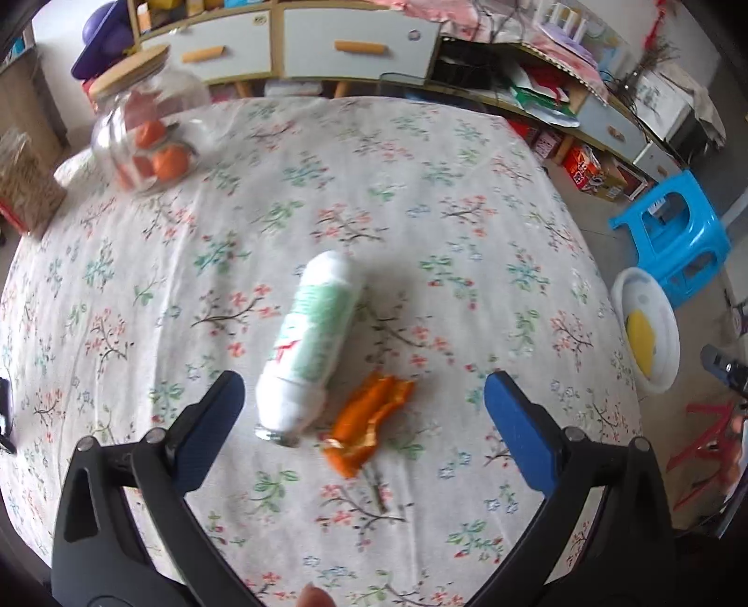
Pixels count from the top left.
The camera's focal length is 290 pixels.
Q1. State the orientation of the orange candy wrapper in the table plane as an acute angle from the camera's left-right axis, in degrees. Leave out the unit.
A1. 58

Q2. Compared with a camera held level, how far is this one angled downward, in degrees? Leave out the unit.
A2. 66

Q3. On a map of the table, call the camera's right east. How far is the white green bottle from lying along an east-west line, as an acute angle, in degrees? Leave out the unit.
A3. 74

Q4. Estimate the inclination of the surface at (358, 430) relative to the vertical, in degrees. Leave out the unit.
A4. 88

